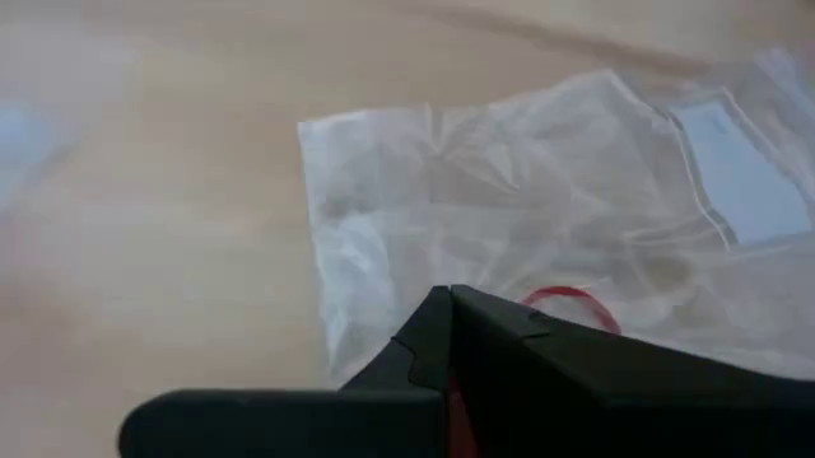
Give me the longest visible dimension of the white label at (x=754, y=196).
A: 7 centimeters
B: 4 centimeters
B
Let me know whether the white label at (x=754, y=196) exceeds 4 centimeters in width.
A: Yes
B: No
B
